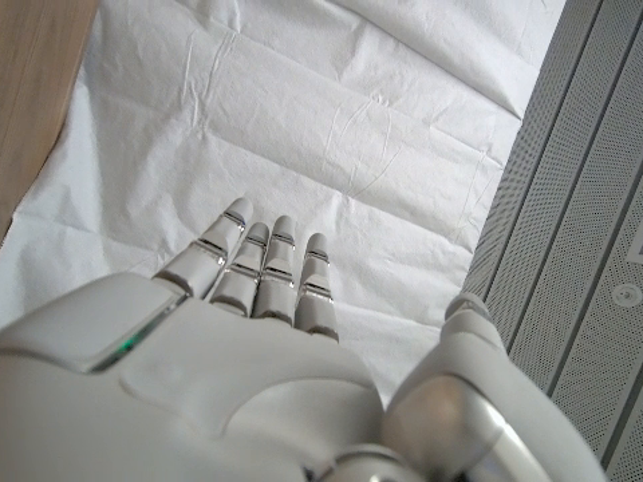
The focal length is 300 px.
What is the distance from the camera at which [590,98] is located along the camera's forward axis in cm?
130.9

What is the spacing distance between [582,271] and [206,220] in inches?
52.87

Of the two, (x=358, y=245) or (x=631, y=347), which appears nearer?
(x=358, y=245)

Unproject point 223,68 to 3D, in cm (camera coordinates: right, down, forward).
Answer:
(-17.5, -28.2, 53.1)

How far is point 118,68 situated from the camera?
49.2 cm

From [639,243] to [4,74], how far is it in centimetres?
159.0

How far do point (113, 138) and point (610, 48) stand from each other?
6.160 ft

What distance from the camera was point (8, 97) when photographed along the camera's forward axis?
353 mm

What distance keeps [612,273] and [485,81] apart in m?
0.865

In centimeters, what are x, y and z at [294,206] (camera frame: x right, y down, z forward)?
(-5.7, -6.4, 60.6)

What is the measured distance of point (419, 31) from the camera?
60.9 cm

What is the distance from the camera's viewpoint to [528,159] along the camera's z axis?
1455 mm

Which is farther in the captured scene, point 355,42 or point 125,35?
point 355,42

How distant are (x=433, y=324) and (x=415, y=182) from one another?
1.104 ft

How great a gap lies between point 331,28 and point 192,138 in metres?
0.334

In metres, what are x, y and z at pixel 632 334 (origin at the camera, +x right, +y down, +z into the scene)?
(0.999, 0.277, 0.953)

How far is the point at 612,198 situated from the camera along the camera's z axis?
111.6 cm

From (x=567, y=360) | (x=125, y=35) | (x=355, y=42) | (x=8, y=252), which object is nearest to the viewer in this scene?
(x=8, y=252)

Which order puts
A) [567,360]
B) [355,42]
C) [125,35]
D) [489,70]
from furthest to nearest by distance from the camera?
[567,360] > [489,70] > [355,42] > [125,35]

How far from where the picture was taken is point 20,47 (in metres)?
0.349

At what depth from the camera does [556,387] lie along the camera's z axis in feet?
3.552

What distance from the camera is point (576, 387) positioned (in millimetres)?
1033

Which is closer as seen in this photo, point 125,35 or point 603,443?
point 125,35
